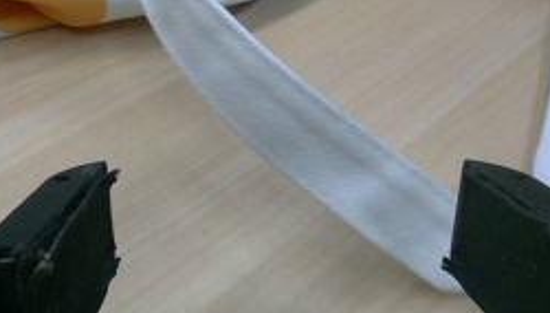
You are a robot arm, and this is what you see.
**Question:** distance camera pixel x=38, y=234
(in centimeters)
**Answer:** Around 6.8 centimeters.

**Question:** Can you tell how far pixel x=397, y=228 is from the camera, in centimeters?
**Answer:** Approximately 13.3 centimeters.

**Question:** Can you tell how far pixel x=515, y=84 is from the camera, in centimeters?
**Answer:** Looks like 21.1 centimeters.

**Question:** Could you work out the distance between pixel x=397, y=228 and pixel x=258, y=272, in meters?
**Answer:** Approximately 0.043 meters.

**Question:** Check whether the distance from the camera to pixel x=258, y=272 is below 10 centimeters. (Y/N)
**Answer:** N

